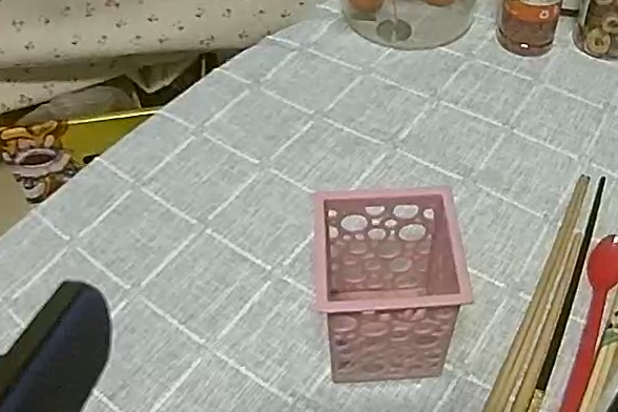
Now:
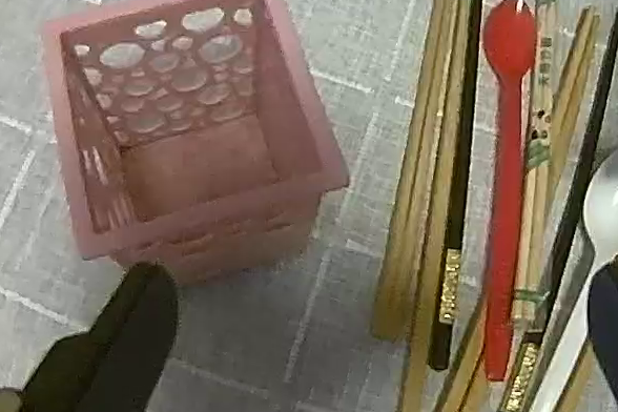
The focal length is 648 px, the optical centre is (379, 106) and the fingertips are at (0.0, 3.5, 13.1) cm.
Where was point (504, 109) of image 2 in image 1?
[593, 308]
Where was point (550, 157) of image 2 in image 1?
out of view
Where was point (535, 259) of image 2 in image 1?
[595, 403]
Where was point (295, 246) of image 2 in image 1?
[435, 370]
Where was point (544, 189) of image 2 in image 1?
[610, 361]
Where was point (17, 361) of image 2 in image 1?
[222, 403]
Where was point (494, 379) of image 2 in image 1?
out of view
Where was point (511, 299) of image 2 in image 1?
out of view
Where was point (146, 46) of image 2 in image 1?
[369, 220]
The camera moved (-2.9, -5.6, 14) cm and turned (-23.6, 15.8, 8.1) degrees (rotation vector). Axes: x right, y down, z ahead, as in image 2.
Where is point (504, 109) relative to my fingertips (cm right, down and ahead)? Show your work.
Same point in image 1: (593, 308)
Lens distortion: too large to triangulate
Depth ≈ 29.8 cm
Right of the camera = (x - centre x) * depth / focal length = (504 - 379) * 29.8 / 648 = 5.7 cm
Down from the camera = (y - centre y) * depth / focal length = (109 - 106) * 29.8 / 648 = 0.1 cm
From the fingertips = (right, down, depth) - fingertips = (5.7, 0.1, 29.8) - (0.0, 3.5, 13.1) = (5.7, -3.4, 16.7) cm
Is that point where the fingertips would close? no
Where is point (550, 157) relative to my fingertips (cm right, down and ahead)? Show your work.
Same point in image 1: out of view, so can't triangulate
Depth ≈ 28.8 cm
Right of the camera ≈ 7.8 cm
Down from the camera ≈ 2.3 cm
From the fingertips = (right, down, depth) - fingertips = (7.8, 2.3, 28.8) - (0.0, 3.5, 13.1) = (7.8, -1.2, 15.7) cm
Is that point where the fingertips would close? no
